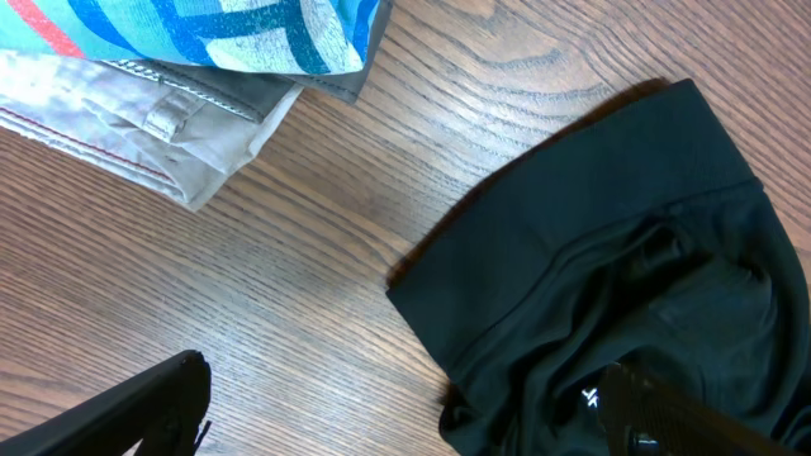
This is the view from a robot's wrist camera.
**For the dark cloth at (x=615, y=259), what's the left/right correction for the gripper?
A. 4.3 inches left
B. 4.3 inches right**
B

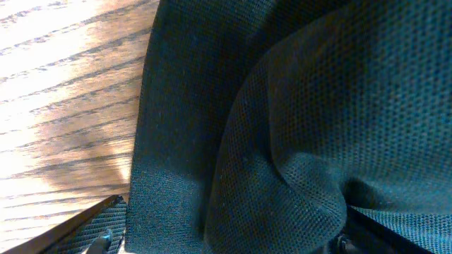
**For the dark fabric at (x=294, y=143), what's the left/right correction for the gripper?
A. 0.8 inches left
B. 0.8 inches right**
B

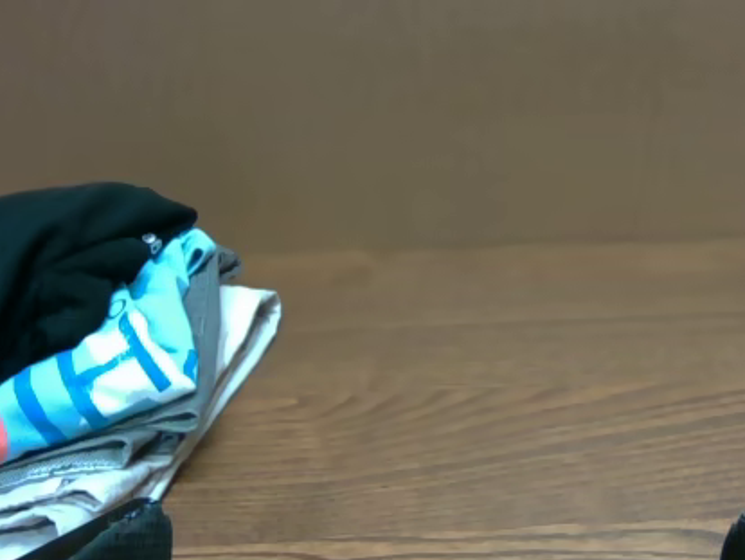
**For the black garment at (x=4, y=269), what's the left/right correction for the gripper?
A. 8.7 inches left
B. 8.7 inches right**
A

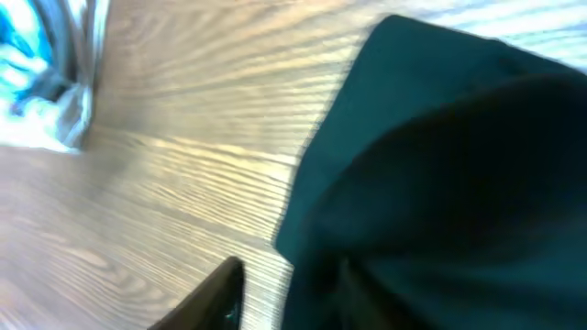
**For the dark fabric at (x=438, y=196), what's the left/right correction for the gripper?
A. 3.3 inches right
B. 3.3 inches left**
A

